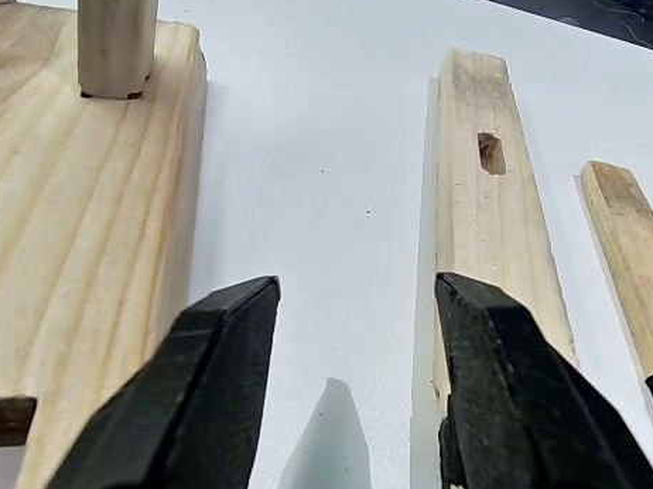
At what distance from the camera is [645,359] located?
14.1 centimetres

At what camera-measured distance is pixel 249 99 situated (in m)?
0.21

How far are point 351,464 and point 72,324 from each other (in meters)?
0.07

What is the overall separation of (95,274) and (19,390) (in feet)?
0.10

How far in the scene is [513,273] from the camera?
133mm

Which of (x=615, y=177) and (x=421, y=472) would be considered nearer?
(x=421, y=472)

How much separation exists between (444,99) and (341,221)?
0.10 m

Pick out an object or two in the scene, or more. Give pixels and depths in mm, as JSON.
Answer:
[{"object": "short crossbar", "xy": [648, 270], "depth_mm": 165}]

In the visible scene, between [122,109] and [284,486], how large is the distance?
12.7 centimetres

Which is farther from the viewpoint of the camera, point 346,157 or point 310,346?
point 346,157

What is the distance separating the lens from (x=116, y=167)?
131mm

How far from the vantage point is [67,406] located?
0.09 m

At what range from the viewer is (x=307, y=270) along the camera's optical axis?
0.15m

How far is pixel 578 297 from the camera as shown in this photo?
15.9 cm

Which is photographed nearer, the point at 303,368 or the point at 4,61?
the point at 303,368

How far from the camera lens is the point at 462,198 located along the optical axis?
15.5cm

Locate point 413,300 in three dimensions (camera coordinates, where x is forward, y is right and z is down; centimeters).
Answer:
(14.5, 3.0, 1.9)

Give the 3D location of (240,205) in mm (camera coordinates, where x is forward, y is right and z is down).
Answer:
(163, -32, -14)
